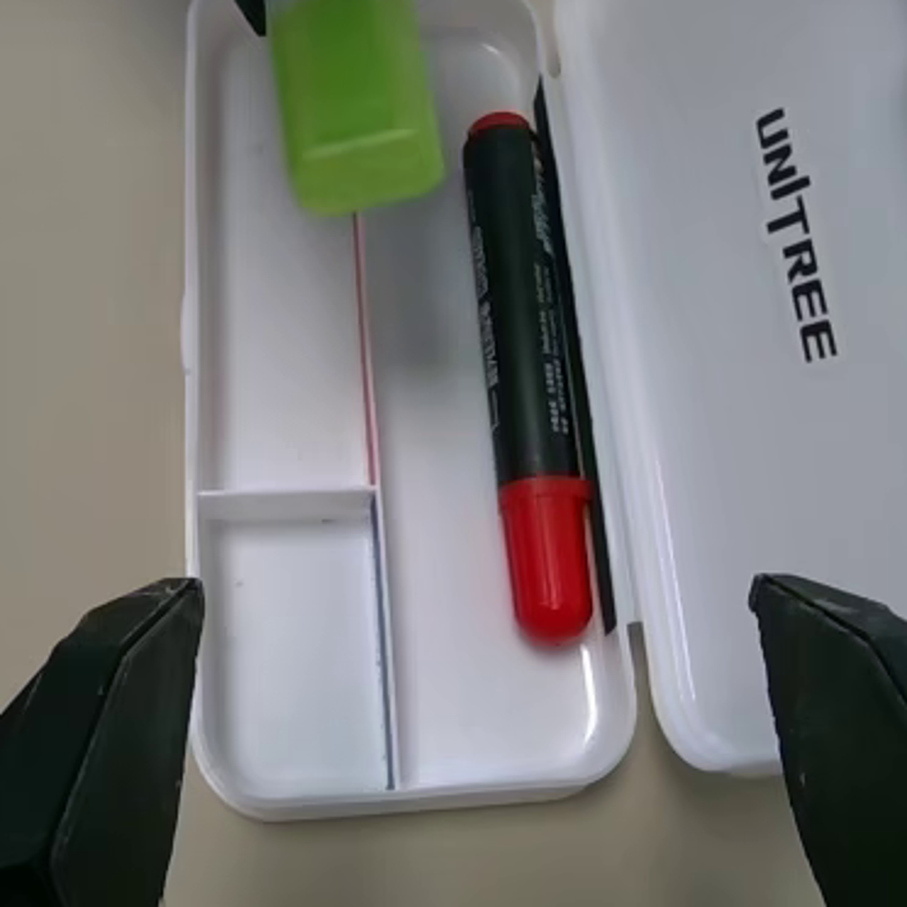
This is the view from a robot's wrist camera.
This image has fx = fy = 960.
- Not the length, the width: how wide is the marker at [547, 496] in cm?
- About 1.7 cm
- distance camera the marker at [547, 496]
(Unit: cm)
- About 19.9 cm
